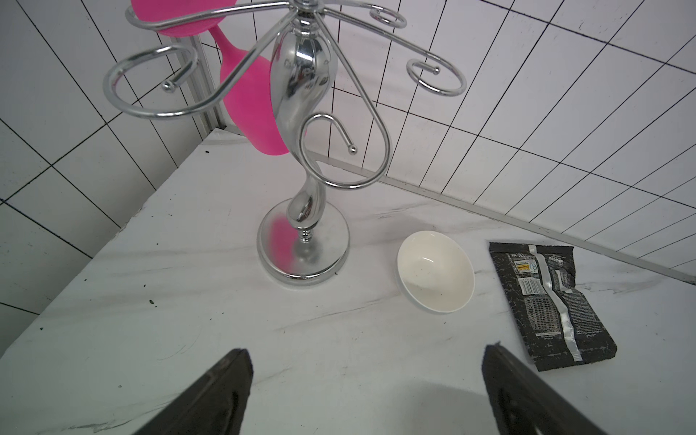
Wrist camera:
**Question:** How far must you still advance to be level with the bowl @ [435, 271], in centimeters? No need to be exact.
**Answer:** I'd say 26 centimeters.

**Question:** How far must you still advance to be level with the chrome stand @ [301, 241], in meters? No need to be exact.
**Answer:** The chrome stand @ [301, 241]: 0.27 meters.

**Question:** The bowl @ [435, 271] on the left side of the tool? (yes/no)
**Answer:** no

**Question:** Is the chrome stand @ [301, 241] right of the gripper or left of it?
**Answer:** Going by the photo, left.

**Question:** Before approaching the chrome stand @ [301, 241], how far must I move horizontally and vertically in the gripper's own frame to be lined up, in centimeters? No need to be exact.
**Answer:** It's 9 centimeters to the left and 12 centimeters down.

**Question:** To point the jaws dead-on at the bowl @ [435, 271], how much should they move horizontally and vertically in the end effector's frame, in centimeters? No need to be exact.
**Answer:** To center the bowl @ [435, 271] on the tool axis, the gripper moves 12 centimeters to the right and 16 centimeters down.

